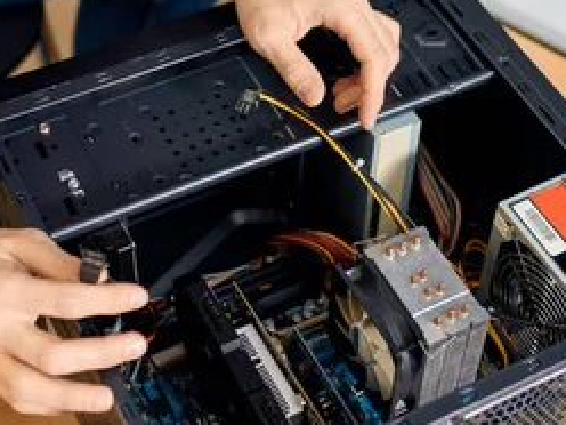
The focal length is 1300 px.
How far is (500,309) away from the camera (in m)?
0.97

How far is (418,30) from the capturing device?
40.0 inches

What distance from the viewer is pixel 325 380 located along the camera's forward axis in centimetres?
85

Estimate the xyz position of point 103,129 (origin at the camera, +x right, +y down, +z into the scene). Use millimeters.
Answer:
(-130, -61, 944)

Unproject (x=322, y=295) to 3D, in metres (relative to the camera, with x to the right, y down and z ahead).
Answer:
(0.03, 0.06, 0.96)

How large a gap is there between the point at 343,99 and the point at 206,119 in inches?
4.0

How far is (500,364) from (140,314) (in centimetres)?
26

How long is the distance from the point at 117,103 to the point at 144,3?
373 mm

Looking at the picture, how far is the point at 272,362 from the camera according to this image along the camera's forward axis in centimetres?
87

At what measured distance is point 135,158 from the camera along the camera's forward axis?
3.04 ft

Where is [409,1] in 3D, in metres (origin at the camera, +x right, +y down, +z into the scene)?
(0.10, -0.17, 1.04)

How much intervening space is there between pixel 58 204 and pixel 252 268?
166 mm

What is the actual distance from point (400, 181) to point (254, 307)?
16cm

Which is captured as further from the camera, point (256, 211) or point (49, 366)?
point (256, 211)

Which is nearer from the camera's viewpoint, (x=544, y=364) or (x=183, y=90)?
(x=544, y=364)

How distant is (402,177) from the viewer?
102 centimetres

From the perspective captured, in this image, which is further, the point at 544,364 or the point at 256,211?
the point at 256,211

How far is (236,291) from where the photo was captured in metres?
0.92

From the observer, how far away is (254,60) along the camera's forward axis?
100 cm

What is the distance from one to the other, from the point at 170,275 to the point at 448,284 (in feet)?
0.88

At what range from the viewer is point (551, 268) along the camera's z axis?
2.89 feet
